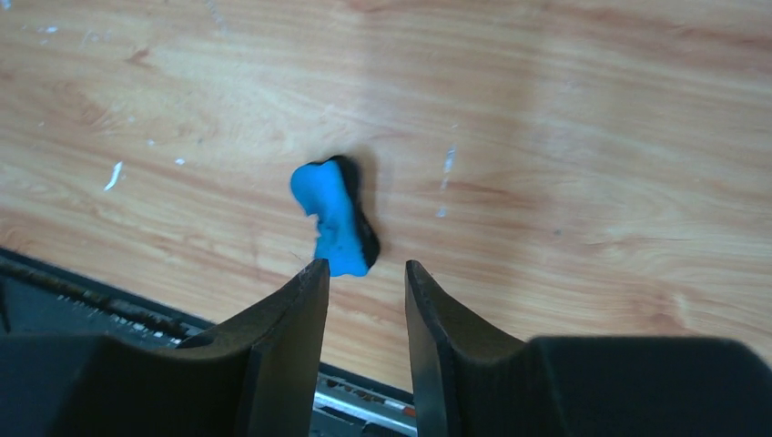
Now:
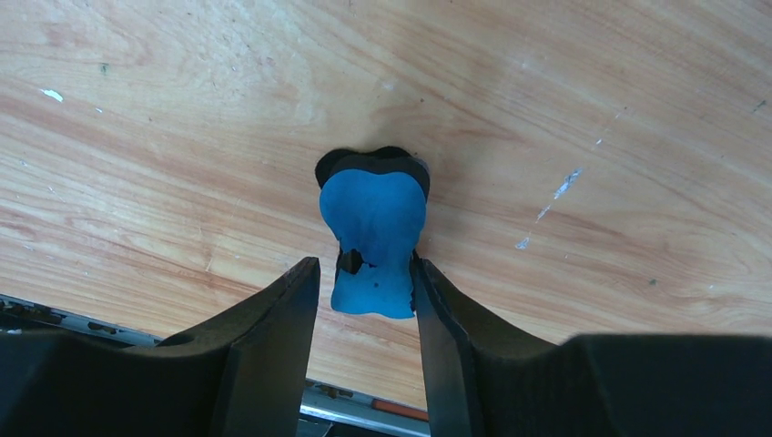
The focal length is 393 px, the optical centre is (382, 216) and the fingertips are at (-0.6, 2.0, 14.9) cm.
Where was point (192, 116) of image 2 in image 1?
[238, 159]
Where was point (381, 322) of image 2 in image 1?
[368, 299]
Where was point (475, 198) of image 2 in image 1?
[397, 182]
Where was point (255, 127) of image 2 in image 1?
[268, 159]
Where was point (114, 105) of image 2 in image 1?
[204, 160]
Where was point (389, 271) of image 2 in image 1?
[343, 234]
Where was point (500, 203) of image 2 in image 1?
[413, 182]
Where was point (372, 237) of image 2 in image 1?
[325, 209]
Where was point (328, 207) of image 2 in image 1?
[296, 193]
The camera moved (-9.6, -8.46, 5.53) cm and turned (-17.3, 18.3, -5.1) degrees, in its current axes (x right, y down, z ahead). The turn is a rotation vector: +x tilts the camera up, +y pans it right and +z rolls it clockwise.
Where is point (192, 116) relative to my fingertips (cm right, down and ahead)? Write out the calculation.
Match in image 1: (238, 159)
Lens distortion: small
Without the rotation = (238, 159) rotated by (17.3, -18.3, 5.1) degrees = (54, -25)
Parallax in y = -25 - 116 = -141 px
Pixels from centre = -25 - 216 = -241 px
Depth = (focal length * move down - pixels from centre * move ahead) / parallax = (393 * (-8.46) - (-241) * 5.53) / (-141) = (-3324.78 - (-1332.73)) / (-141) = -1992.05 / (-141) = 14.1 cm
Right of the camera = (x - centre x) * depth / focal length = (192 - 382) * 14.1 / 393 = -6.8 cm
Down from the camera = (y - centre y) * depth / focal length = (116 - 216) * 14.1 / 393 = -3.6 cm
From the fingertips = (right, down, depth) - fingertips = (-6.8, -3.6, 14.1) - (-0.6, 2.0, 14.9) = (-6.2, -5.6, -0.8) cm
Between the fingers? no
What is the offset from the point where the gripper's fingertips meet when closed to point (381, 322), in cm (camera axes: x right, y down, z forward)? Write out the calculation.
Match in image 1: (368, 299)
Lens distortion: small
Without the rotation = (368, 299) rotated by (17.3, -18.3, 5.1) degrees = (234, 172)
Parallax in y = 172 - 322 = -150 px
Pixels from centre = 172 - 216 = -44 px
Depth = (focal length * move down - pixels from centre * move ahead) / parallax = (393 * (-8.46) - (-44) * 5.53) / (-150) = (-3324.78 - (-243.32)) / (-150) = -3081.46 / (-150) = 20.5 cm
Right of the camera = (x - centre x) * depth / focal length = (381 - 382) * 20.5 / 393 = -0.1 cm
Down from the camera = (y - centre y) * depth / focal length = (322 - 216) * 20.5 / 393 = 5.5 cm
From the fingertips = (right, down, depth) - fingertips = (-0.1, 5.5, 20.5) - (-0.6, 2.0, 14.9) = (0.5, 3.5, 5.6) cm
Between the fingers? no
